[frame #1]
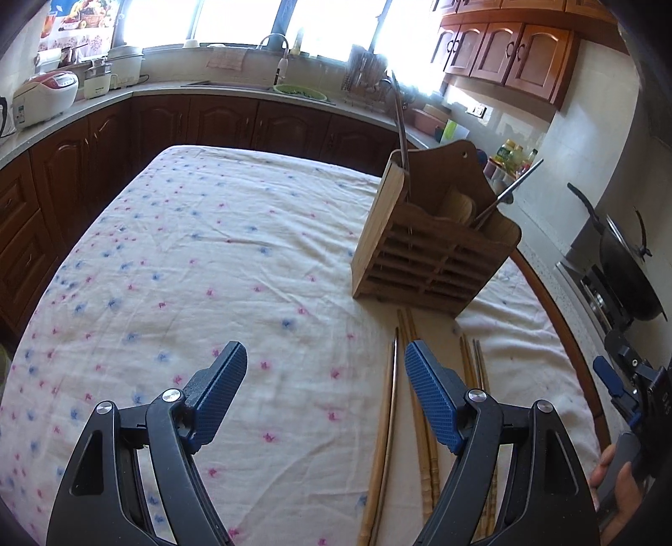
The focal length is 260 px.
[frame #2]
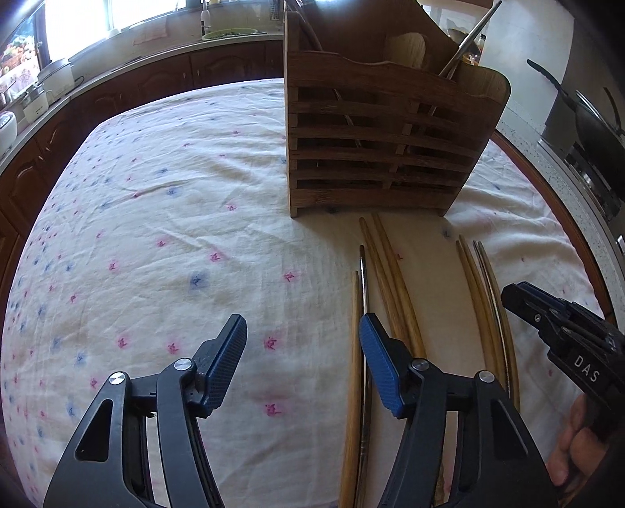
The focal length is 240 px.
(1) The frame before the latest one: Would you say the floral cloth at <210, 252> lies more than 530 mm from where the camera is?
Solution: No.
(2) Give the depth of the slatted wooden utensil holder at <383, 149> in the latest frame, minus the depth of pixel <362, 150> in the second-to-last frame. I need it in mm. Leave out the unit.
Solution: -1091
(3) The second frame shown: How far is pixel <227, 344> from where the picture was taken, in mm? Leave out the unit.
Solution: 91
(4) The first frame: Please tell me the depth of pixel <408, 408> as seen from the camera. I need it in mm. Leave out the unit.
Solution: 195
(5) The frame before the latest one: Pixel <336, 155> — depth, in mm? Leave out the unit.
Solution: 1235
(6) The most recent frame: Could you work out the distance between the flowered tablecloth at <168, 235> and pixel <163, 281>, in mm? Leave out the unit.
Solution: 40
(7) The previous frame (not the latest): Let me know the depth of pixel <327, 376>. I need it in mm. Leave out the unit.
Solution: 200
